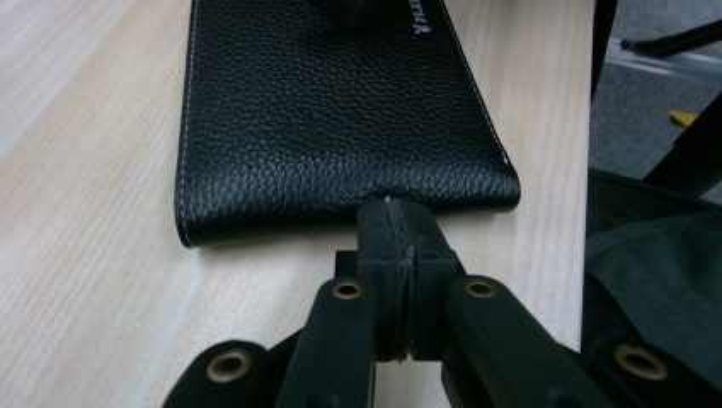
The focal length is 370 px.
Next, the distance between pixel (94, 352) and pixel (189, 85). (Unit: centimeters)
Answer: roughly 8.0 cm
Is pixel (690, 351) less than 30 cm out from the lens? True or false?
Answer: true
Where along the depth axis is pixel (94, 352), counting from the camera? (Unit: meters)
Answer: roughly 0.100 m
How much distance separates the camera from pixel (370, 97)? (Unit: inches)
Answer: roughly 4.3 in
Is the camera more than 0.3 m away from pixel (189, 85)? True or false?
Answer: false
